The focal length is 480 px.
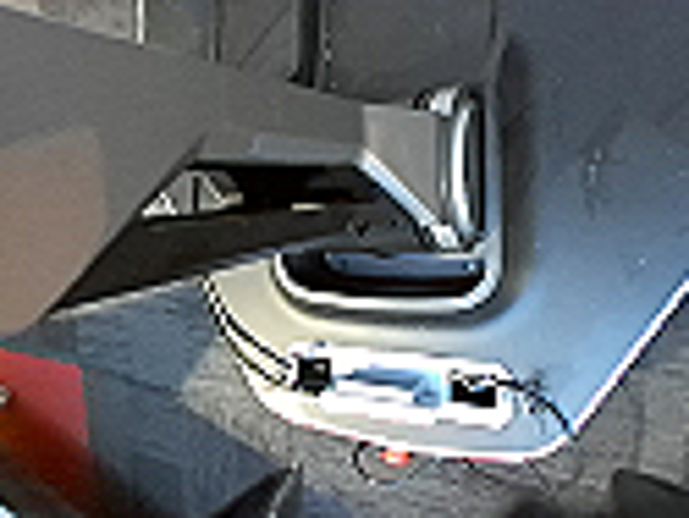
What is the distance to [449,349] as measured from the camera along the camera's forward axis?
0.42 metres

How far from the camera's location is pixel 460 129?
1.101ft

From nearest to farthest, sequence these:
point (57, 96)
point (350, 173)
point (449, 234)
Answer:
point (57, 96) < point (350, 173) < point (449, 234)

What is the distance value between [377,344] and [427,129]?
0.737 ft

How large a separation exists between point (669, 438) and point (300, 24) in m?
0.70

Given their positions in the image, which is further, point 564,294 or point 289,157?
point 564,294

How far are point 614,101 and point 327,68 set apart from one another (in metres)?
0.28

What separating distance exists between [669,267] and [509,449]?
196 mm

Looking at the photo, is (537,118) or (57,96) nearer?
(57,96)

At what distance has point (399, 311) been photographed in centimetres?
44.3

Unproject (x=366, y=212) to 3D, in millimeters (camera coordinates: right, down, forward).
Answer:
(13, -28, 286)

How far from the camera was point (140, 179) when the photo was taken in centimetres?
14.7

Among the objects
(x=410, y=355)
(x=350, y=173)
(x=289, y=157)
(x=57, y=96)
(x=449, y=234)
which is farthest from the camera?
(x=410, y=355)

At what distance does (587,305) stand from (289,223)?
0.867 ft

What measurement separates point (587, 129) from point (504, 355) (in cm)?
19.4

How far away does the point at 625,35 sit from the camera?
35.0cm

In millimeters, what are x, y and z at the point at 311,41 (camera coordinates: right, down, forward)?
(-34, -225, 501)

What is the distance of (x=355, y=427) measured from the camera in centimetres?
46.6

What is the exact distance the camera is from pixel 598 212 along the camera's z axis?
363 millimetres

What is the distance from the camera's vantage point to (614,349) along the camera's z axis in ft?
1.18

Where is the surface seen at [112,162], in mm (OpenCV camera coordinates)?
(-65, -27, 139)

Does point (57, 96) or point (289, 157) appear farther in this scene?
point (289, 157)

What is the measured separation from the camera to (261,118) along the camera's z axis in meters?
0.19
